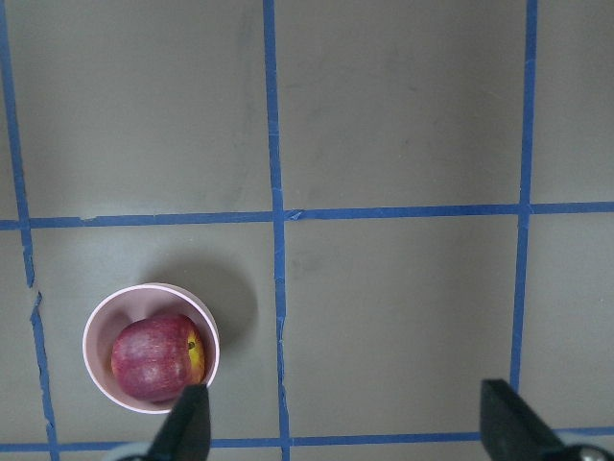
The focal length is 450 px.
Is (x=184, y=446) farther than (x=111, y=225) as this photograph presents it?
No

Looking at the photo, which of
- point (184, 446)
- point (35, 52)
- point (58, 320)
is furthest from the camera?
point (58, 320)

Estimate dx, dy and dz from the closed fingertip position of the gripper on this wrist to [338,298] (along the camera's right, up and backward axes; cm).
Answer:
(1.7, -0.7, -27.4)

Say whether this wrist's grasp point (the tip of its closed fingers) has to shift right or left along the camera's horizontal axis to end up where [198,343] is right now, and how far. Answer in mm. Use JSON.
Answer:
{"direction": "left", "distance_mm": 112}

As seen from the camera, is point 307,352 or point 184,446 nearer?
point 184,446

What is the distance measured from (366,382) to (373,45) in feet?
1.057

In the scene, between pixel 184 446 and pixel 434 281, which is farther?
pixel 434 281

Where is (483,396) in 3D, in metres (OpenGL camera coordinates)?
(0.056, -0.053, -0.144)

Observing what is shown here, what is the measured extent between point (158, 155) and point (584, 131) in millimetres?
394

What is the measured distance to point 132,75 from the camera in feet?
1.311

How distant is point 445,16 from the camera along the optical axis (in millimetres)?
393

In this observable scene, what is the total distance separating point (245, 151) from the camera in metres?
0.411

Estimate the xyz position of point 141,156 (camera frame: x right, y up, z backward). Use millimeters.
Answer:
(-154, 70, -411)

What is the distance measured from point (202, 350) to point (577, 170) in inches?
15.20

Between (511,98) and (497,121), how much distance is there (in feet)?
0.078

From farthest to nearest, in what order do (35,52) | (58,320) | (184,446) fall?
(58,320), (35,52), (184,446)

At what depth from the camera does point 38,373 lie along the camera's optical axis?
44.8 cm

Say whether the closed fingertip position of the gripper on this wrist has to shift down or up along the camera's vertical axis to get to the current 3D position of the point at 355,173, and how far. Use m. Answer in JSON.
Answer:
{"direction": "up", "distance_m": 0.112}

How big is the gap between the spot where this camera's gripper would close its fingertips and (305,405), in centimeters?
31.7

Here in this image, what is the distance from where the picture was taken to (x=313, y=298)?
1.426 feet

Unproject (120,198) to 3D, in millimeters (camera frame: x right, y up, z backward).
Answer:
(-176, 32, -418)

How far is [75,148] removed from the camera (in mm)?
410

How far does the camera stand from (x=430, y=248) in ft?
1.401

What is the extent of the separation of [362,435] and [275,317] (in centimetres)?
15.5

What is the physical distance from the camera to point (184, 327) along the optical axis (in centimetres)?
39.1

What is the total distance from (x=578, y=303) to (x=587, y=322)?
2.3cm

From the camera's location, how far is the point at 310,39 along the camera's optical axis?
396mm
